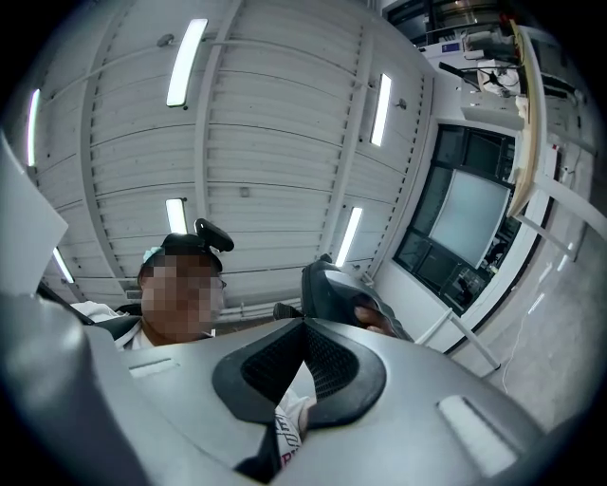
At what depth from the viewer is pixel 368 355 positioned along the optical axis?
0.055 meters

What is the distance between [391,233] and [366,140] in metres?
2.273

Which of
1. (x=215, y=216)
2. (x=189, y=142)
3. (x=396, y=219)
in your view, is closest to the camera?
(x=189, y=142)

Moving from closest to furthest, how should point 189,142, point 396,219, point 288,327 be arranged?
point 288,327 < point 189,142 < point 396,219

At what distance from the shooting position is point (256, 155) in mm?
1695

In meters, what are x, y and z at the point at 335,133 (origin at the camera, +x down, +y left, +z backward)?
(-1.727, -0.480, -1.855)

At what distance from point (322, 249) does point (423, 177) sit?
3.041 metres

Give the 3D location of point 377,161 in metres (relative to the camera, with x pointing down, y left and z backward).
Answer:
(-1.584, -1.381, -2.322)

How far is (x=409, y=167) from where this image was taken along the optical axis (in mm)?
2592

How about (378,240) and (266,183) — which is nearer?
(266,183)

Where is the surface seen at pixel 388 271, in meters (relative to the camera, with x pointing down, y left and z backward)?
(0.704, -2.309, -3.570)

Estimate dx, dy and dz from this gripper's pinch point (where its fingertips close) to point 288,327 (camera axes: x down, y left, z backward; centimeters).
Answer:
(0.4, 0.4, 1.5)

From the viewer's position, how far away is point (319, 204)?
2409mm

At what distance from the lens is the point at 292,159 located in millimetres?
1889

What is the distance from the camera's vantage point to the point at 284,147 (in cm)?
175.9

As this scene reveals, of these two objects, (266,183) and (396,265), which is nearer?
(266,183)

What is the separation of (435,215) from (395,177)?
1355 mm

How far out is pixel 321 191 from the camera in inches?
90.49

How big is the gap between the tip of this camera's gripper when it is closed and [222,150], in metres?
2.171

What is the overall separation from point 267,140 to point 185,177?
47.73 inches

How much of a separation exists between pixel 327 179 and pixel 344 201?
0.552 metres

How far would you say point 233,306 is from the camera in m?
2.868

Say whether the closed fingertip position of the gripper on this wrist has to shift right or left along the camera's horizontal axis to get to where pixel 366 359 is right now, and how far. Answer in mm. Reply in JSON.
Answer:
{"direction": "right", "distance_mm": 36}

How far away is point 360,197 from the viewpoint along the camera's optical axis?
2616mm

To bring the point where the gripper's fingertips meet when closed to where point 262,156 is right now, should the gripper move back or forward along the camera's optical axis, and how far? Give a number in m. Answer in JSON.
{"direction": "forward", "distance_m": 1.619}

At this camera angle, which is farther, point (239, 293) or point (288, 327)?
point (239, 293)

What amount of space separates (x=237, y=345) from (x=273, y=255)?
2600 mm
